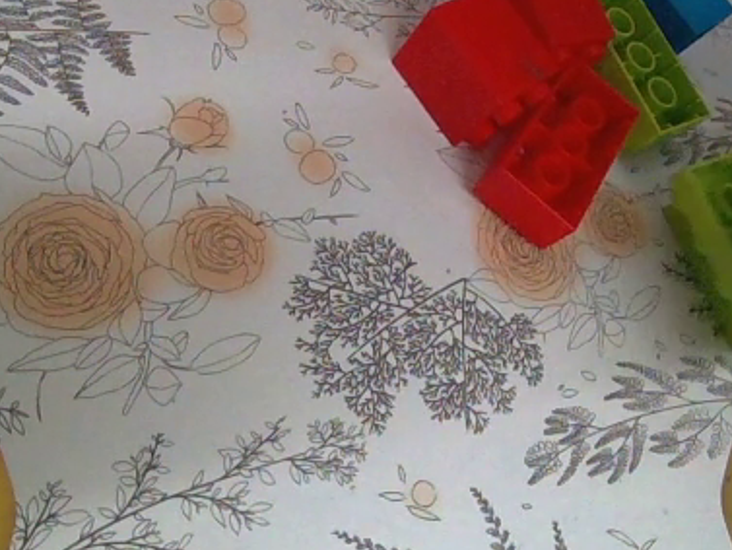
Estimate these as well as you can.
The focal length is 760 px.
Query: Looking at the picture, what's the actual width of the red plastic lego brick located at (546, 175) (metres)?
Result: 0.033 metres
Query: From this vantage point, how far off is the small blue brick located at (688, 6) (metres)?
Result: 0.296 metres
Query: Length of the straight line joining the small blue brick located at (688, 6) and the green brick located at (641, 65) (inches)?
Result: 1.2 inches
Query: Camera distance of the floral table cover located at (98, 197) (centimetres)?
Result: 21.1 centimetres
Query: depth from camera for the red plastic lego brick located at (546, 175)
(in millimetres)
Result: 252 millimetres
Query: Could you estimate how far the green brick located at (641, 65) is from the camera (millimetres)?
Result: 293 millimetres
